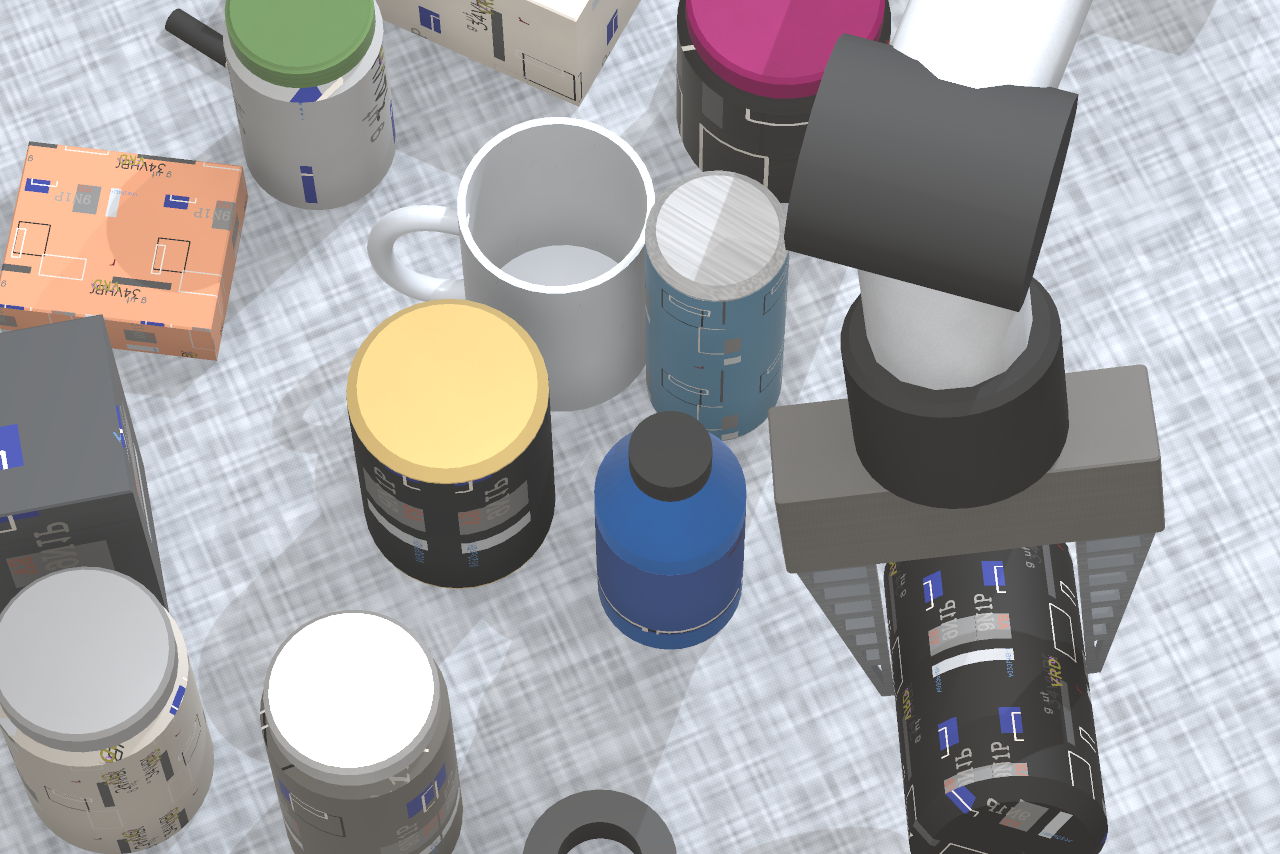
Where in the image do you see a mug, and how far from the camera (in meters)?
(547, 234), 1.706 meters

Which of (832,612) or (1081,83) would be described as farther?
(1081,83)

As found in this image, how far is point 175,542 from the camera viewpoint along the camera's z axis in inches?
65.71

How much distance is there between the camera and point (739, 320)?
1.584 meters

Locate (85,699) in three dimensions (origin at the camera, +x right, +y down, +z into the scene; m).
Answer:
(-0.194, 0.095, 1.512)

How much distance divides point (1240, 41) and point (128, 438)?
1.616 ft

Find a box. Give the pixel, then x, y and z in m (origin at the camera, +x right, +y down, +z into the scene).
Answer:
(124, 247), at (-0.201, -0.070, 1.690)

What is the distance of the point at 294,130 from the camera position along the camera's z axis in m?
1.660

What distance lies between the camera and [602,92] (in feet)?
5.737

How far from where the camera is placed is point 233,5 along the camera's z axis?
5.360ft

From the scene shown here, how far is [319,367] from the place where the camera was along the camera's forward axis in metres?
1.699

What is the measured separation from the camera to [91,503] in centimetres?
153.0

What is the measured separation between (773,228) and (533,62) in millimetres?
196

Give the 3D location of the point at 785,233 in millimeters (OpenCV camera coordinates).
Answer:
(44, -58, 1295)

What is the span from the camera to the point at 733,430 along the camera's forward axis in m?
1.673

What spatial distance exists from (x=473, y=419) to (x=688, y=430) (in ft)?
0.264

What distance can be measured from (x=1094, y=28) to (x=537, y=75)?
0.228 metres

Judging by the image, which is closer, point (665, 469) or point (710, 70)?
point (665, 469)

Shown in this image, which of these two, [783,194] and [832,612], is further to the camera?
[783,194]
